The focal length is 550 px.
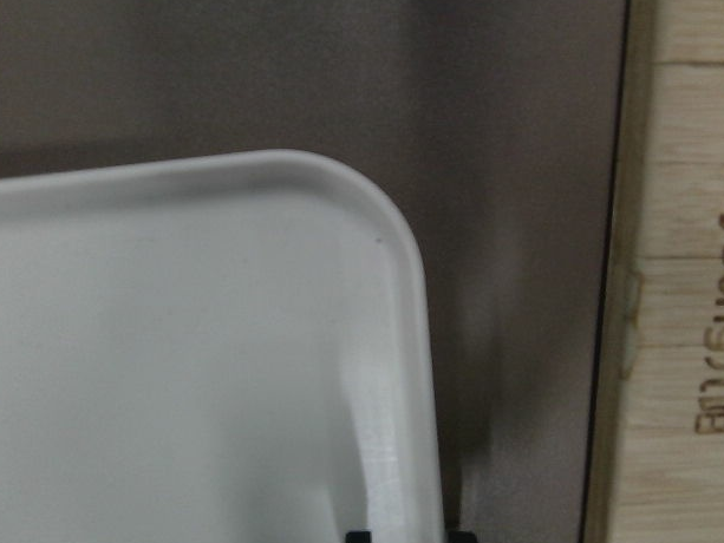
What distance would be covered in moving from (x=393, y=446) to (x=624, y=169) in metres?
0.096

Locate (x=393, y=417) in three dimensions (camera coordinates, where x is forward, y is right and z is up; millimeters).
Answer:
(154, 9, -41)

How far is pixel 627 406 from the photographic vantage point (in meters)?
0.139

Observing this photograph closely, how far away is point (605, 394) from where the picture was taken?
147 mm

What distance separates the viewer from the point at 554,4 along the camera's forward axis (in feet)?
0.436

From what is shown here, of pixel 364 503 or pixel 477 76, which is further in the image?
pixel 364 503

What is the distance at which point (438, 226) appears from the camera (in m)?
0.144

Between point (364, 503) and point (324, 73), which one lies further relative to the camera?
point (364, 503)

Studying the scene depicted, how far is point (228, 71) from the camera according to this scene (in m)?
0.134

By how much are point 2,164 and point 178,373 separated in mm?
69

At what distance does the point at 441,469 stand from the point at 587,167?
9.3cm

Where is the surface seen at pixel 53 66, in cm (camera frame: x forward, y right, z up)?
(13.2, -7.5, 5.0)

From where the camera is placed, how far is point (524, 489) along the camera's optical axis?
0.526 ft

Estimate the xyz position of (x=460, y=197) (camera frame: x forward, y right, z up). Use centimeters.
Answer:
(14.2, 2.6, 1.9)

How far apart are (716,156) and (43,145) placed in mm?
162

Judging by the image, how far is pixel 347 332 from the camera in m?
0.149

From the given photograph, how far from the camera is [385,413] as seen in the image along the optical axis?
0.154 meters

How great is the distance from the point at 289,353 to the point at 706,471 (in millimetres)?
115

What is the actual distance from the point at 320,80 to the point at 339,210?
33 mm

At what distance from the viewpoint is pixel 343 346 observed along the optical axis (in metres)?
0.150
